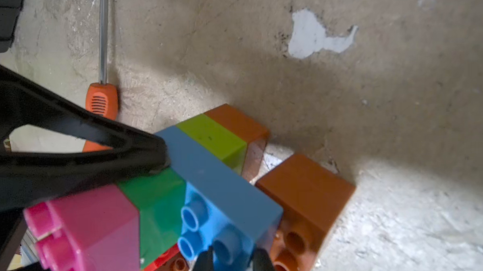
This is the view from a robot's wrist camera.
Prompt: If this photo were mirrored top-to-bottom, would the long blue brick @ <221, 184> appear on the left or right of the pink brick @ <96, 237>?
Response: Right

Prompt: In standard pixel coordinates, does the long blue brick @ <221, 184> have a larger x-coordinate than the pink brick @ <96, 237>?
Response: Yes

